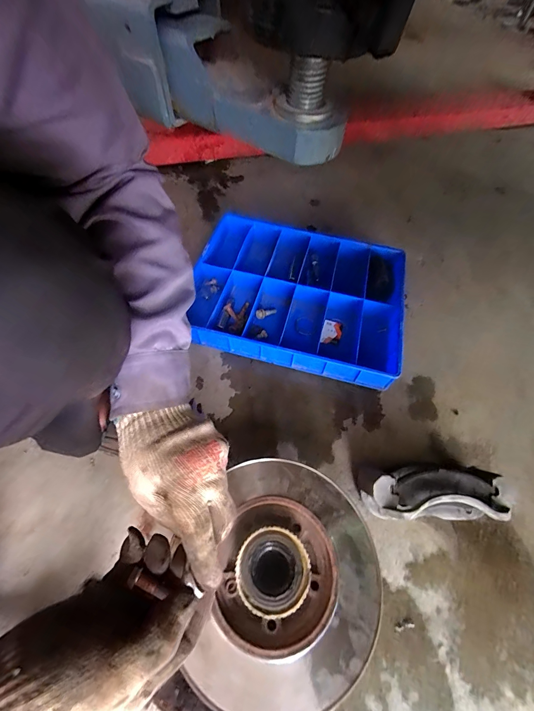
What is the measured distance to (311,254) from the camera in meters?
0.729

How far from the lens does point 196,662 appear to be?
31.4cm

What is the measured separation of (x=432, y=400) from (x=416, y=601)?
31.7cm

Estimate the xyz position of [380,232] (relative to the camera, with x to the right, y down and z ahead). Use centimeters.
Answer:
(34.8, -37.7, 93.1)

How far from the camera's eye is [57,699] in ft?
0.562

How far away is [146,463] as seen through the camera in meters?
0.250

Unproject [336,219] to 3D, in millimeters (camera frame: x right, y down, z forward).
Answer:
(212, -416, 929)

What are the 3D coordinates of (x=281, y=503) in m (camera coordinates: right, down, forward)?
(0.019, 0.195, 0.397)

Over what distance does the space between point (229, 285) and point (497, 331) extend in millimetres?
596

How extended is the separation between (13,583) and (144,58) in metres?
0.656

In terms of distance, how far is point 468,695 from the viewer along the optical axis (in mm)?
374

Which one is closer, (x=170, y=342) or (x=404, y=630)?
(x=170, y=342)

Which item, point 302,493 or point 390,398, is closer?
point 302,493

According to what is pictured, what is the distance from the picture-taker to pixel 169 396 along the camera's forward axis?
11.20 inches

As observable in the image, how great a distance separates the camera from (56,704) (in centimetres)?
17.0

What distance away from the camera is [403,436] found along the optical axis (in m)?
0.542

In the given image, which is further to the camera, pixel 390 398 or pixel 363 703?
pixel 390 398

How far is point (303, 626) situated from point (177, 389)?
30.9 cm

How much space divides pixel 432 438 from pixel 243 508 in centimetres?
36.3

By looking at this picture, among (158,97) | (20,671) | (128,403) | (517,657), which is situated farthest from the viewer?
(517,657)

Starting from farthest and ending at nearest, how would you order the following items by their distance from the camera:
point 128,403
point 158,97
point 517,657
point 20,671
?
1. point 517,657
2. point 158,97
3. point 128,403
4. point 20,671

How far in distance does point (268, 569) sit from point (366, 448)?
24.1cm

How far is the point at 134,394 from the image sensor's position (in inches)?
10.82
